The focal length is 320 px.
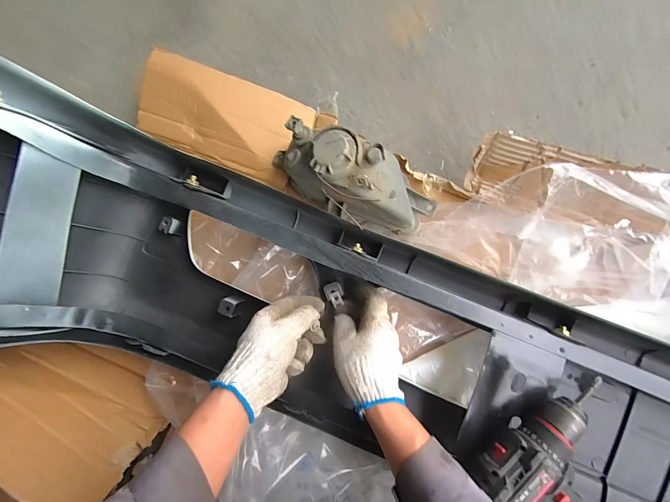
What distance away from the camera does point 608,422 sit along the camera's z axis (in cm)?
42.0

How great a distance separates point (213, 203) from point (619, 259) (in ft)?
1.790

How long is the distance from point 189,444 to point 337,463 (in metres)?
0.206

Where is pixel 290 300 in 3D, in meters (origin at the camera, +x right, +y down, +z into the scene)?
(-0.056, 0.063, 0.397)

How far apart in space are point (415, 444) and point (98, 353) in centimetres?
46.4

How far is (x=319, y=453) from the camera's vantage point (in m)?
0.401

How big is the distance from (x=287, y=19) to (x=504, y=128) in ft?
1.469

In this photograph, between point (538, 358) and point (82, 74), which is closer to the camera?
point (538, 358)

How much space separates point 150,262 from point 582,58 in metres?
0.803

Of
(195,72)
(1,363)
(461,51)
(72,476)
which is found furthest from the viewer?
(461,51)

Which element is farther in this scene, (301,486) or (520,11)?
(520,11)

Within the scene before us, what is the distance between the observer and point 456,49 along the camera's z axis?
0.572 m

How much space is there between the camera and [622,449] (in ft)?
1.365

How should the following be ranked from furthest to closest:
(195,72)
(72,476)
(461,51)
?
1. (461,51)
2. (195,72)
3. (72,476)

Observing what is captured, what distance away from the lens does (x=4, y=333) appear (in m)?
0.314

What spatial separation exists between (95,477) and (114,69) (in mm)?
672

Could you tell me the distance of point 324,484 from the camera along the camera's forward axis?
0.383 meters

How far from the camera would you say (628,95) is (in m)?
0.549

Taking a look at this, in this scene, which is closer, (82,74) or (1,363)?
(1,363)

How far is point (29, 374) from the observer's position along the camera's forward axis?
390 millimetres

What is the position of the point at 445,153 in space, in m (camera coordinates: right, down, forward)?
(0.187, -0.165, 0.535)

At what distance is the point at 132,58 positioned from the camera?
614mm

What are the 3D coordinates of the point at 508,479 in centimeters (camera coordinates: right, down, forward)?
(17.1, 22.6, 31.1)
